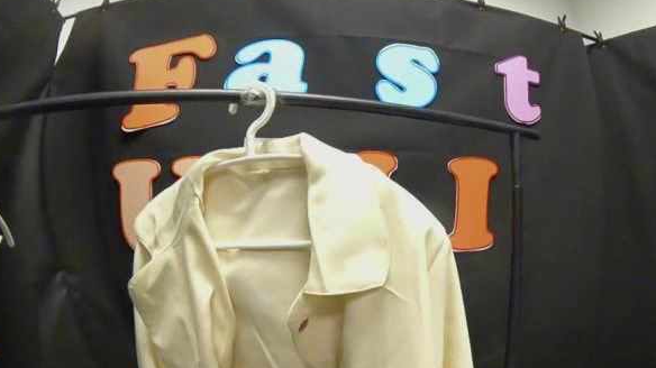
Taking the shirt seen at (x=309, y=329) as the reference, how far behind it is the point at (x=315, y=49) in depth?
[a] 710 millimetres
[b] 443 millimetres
[a]
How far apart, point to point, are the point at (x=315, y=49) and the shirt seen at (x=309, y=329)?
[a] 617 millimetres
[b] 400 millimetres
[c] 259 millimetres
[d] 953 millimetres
[d]
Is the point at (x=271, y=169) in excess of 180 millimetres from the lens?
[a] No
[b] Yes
[b]
